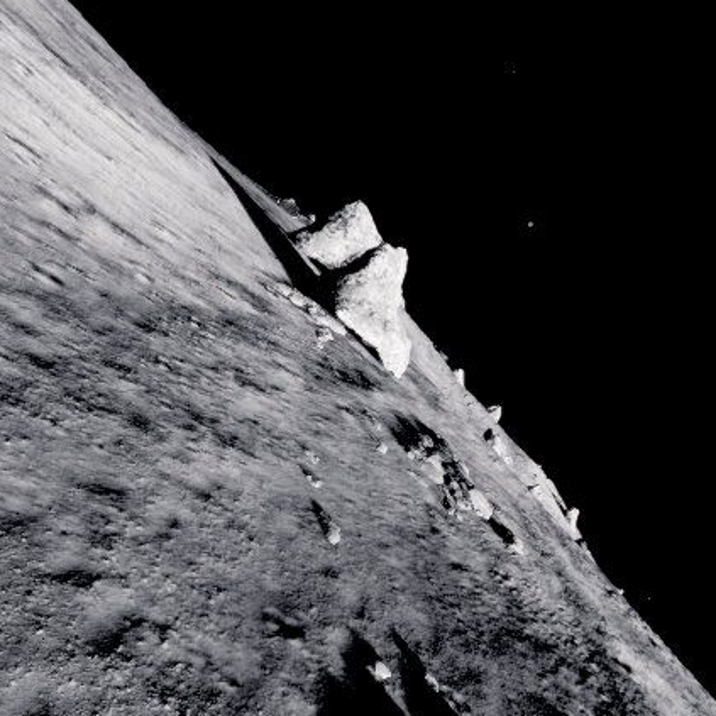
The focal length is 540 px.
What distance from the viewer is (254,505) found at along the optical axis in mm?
12502

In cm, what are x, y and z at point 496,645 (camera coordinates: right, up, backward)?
(369, -760, -1509)

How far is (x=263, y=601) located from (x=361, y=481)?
24.6 ft

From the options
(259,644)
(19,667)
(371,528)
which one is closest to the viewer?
(19,667)

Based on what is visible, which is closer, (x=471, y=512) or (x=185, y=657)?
(x=185, y=657)

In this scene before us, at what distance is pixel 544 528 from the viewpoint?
33307 millimetres

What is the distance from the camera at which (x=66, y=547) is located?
807 centimetres

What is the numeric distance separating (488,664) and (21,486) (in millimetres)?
11520

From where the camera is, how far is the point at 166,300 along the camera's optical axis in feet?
56.6

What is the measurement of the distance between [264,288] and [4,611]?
2009 cm

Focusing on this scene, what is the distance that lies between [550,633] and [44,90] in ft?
91.1

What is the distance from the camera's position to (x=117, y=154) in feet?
76.3

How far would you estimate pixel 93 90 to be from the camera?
26.5m

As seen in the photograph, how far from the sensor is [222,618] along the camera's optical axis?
9207 millimetres

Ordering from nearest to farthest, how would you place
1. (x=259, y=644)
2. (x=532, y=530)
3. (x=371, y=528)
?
(x=259, y=644)
(x=371, y=528)
(x=532, y=530)

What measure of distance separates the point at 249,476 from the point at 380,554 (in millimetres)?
4178

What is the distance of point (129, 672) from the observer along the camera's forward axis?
23.9 feet

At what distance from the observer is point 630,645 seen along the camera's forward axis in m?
25.2

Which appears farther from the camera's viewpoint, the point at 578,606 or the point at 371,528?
the point at 578,606

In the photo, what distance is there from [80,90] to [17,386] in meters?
21.3

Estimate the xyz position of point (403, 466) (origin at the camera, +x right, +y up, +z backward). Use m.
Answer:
(1.72, -4.03, -20.96)

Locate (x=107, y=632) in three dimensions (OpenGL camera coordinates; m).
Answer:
(-3.35, -3.63, -7.52)
